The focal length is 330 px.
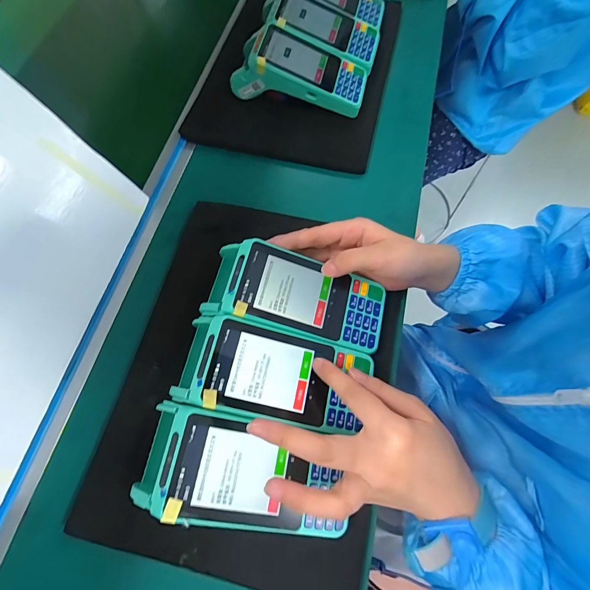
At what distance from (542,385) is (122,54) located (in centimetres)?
122.2

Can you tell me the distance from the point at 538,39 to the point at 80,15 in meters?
1.014

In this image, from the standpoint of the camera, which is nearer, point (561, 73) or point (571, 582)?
point (571, 582)

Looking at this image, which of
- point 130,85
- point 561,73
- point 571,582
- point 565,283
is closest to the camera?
point 571,582

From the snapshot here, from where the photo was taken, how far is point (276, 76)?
0.407 meters

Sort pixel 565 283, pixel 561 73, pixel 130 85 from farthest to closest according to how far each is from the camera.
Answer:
pixel 130 85 > pixel 561 73 > pixel 565 283

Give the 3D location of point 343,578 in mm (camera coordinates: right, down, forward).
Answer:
(42, 241, 282)

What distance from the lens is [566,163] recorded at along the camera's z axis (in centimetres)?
129.1

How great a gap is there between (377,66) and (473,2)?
249mm

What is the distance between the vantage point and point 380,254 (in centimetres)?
28.2

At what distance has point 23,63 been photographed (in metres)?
0.909

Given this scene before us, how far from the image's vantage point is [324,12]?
1.462ft

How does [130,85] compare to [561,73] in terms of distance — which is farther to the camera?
[130,85]

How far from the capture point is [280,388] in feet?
0.897

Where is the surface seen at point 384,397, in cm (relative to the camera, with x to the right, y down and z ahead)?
(6.7, 7.6, 24.6)

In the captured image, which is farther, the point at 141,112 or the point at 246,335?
the point at 141,112

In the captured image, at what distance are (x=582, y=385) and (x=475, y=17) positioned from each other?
615 mm

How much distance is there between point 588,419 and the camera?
217mm

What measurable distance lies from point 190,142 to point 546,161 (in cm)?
144.6

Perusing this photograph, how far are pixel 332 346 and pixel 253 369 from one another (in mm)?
74

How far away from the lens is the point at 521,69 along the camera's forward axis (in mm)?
528

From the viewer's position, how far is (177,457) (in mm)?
239

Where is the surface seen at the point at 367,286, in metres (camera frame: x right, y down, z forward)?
(0.071, -0.009, 0.325)
